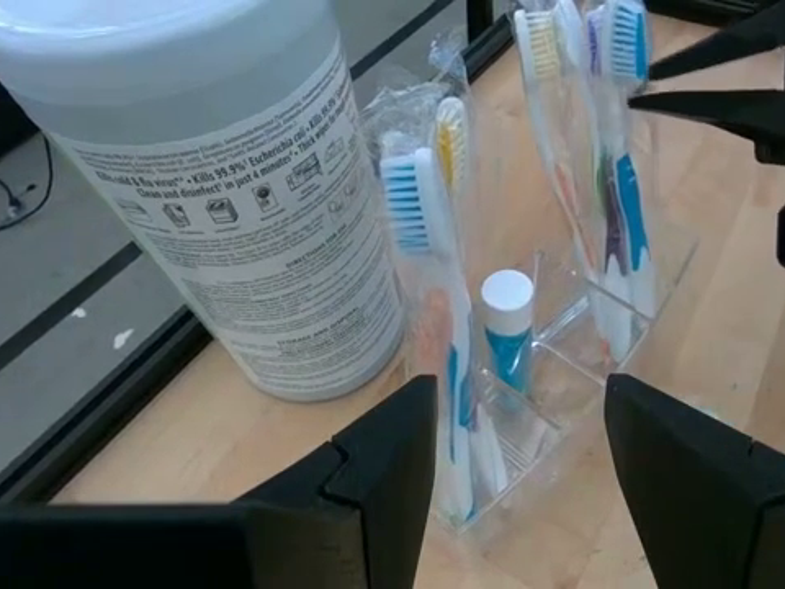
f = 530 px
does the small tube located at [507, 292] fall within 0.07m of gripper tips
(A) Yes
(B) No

B

